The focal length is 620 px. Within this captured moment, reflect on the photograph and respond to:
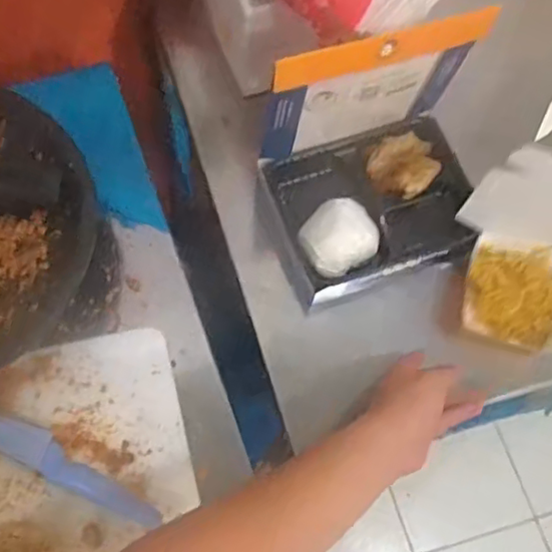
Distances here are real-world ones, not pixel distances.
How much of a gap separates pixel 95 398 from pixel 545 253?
1.597 feet

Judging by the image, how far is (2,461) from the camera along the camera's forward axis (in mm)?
572

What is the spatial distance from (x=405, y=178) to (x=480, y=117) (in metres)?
0.504

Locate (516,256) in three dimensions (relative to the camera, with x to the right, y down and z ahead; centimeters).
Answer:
(25.3, -1.8, 67.4)

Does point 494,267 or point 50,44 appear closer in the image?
point 494,267

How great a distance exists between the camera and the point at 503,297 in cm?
66.3

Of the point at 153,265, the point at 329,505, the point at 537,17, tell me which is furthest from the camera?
the point at 537,17

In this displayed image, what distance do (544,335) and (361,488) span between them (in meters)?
0.311

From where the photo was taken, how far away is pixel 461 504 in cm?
131.7

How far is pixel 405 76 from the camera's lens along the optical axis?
639 mm

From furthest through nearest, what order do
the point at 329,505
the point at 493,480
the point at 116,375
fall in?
the point at 493,480 > the point at 116,375 > the point at 329,505

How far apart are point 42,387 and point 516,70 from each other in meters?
0.889

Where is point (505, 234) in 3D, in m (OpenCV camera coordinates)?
(0.243, -0.042, 0.681)

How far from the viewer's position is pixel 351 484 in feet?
1.506

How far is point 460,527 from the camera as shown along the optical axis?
1.306 metres

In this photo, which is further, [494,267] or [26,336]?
[494,267]

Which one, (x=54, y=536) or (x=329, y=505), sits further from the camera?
(x=54, y=536)

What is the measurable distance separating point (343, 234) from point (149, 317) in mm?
218

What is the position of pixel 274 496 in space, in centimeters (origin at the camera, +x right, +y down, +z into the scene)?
(-0.1, 16.0, 43.9)

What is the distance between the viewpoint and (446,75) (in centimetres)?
66.6

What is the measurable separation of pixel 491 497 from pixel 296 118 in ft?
3.330

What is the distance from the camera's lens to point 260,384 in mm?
650

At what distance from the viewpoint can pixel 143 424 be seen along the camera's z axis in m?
0.598
